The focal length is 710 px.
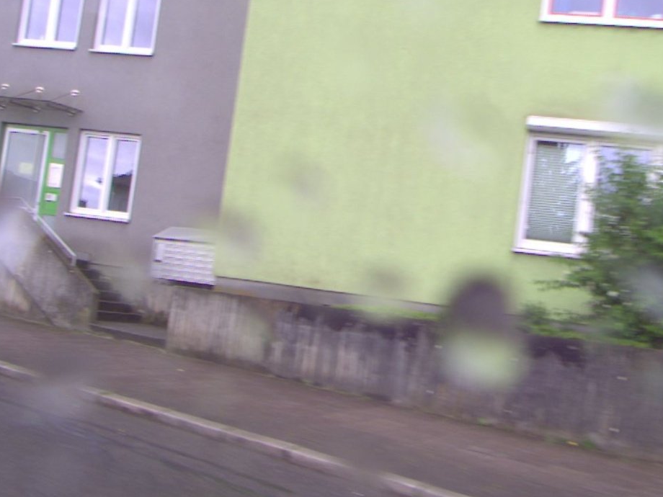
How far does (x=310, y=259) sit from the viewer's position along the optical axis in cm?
1060

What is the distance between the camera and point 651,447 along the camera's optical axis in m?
6.81

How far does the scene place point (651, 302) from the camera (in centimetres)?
736

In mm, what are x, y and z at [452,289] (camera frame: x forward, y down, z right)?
(9979, 564, 1725)

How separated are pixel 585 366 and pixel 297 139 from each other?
18.2ft

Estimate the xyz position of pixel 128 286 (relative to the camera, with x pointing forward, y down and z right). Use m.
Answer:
(14.25, 0.72, -3.86)

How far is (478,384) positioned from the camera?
8.07 meters

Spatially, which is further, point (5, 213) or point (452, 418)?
point (5, 213)

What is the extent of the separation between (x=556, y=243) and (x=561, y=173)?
977 millimetres

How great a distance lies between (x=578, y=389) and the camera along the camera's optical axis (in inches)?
289

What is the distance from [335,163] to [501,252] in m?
2.77

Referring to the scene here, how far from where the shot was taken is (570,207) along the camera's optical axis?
981 cm

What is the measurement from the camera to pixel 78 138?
49.5 feet

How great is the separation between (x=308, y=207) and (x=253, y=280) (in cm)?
132

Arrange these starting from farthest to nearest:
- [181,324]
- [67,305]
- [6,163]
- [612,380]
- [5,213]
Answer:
1. [6,163]
2. [5,213]
3. [67,305]
4. [181,324]
5. [612,380]

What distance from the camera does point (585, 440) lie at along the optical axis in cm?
718

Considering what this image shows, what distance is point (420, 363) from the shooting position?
8.59m

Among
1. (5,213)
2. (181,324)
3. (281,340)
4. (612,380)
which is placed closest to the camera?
(612,380)

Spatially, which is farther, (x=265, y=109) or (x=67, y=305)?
(x=67, y=305)

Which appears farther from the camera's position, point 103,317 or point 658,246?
point 103,317

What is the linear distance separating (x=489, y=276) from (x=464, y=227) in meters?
0.78

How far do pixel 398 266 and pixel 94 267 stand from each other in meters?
7.14

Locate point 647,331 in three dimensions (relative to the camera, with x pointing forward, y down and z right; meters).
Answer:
(7.53, 0.88, 3.51)
